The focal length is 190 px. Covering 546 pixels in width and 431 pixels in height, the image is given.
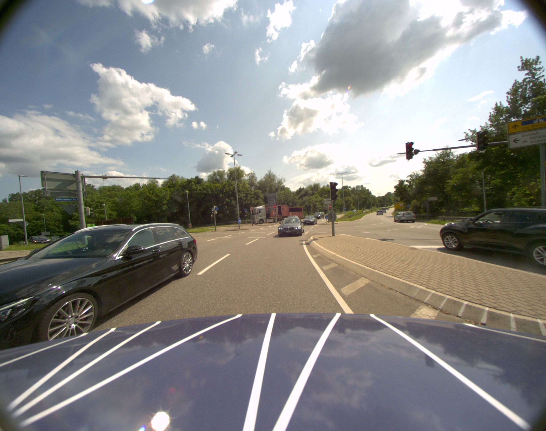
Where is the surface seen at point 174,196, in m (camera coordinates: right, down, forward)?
(-23.88, -5.00, 46.08)

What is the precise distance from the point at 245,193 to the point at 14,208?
92874 millimetres

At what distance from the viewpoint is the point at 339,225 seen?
87.8ft

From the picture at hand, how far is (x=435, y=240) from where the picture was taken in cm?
1040

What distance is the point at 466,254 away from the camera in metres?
7.11

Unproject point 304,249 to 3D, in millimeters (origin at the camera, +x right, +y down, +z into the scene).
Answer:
(1535, 1590, 9515)

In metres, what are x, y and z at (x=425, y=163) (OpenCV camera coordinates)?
(26.19, -9.35, 33.08)

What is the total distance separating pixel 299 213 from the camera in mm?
49267

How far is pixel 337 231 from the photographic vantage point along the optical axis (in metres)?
18.0

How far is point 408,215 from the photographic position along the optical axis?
966 inches

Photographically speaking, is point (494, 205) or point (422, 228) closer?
point (422, 228)

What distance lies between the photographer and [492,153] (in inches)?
646

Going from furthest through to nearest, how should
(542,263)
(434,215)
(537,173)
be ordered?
(434,215)
(537,173)
(542,263)

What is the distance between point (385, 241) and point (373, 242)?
2.17ft

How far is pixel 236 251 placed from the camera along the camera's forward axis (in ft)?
31.3

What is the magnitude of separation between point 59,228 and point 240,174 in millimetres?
75982

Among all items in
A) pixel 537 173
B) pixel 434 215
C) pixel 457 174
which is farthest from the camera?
pixel 434 215

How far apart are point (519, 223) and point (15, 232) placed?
113m

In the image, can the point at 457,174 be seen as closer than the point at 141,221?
Yes

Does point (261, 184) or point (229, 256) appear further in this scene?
point (261, 184)

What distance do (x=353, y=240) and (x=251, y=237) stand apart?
8.37 metres

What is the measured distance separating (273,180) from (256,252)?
65927mm

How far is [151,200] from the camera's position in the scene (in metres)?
45.1
